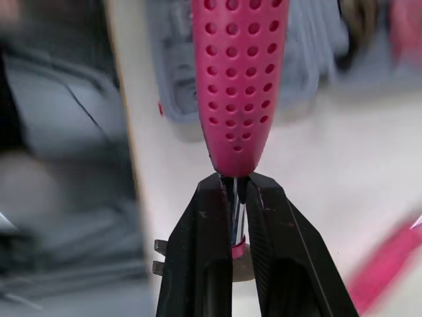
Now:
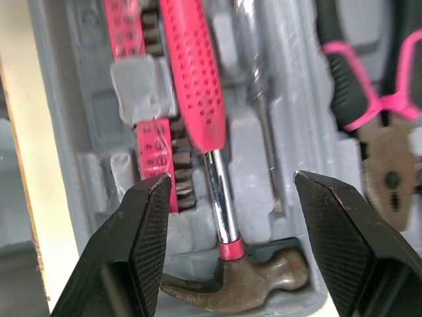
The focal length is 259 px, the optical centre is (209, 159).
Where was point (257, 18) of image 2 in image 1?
out of view
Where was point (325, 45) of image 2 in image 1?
out of view
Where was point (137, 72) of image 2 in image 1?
out of view
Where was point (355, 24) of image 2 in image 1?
out of view
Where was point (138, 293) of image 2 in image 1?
on the gripper
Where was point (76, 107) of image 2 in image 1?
out of view
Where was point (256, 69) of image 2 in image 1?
out of view
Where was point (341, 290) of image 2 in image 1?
on the gripper
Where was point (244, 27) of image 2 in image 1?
out of view
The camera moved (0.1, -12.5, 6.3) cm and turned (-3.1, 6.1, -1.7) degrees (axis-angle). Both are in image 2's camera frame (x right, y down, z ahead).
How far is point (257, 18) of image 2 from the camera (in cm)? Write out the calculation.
In image 1: out of view, so can't triangulate
Estimated depth: about 12.8 cm
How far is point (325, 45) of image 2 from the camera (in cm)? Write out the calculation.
In image 1: out of view, so can't triangulate
Estimated depth: about 12.7 cm
